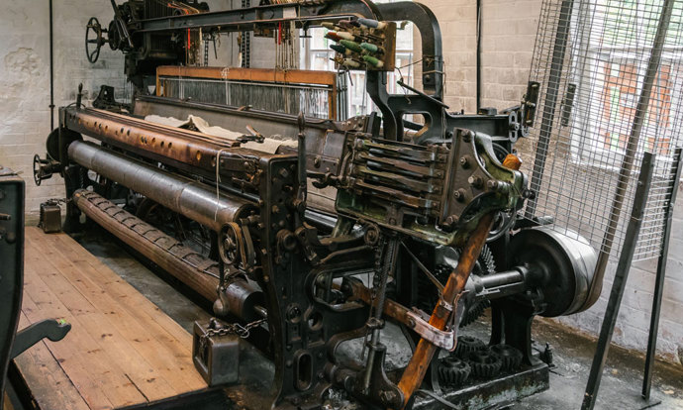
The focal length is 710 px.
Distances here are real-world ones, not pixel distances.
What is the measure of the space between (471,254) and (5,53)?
5.73 m

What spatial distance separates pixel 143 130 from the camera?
428 centimetres

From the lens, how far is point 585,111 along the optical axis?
3.18 m

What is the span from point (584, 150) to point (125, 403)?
214cm

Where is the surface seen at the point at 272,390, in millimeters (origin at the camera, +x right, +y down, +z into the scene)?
(-287, 773, 2939)

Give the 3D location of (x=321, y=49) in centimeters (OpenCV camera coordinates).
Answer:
(-19, -148, 670)

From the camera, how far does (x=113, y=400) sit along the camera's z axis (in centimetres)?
271

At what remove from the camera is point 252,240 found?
2.92 m

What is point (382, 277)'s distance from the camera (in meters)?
2.83

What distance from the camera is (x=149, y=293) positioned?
4.59 meters

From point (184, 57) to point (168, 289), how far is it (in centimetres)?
219

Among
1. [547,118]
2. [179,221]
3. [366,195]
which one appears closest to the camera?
[366,195]

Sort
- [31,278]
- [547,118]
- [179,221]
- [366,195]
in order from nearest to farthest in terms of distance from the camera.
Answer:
1. [366,195]
2. [547,118]
3. [31,278]
4. [179,221]

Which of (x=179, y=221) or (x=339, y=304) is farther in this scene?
(x=179, y=221)

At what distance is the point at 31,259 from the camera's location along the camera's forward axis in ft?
14.8

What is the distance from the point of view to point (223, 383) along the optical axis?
2909 millimetres

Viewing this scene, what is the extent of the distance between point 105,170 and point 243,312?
2.16m

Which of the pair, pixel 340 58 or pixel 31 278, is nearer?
pixel 340 58

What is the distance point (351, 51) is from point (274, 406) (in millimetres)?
1499

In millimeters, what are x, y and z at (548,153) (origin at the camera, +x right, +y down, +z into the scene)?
(1082, -266, 3702)

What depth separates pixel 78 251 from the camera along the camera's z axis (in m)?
4.76

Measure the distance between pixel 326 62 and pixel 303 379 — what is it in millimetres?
4201
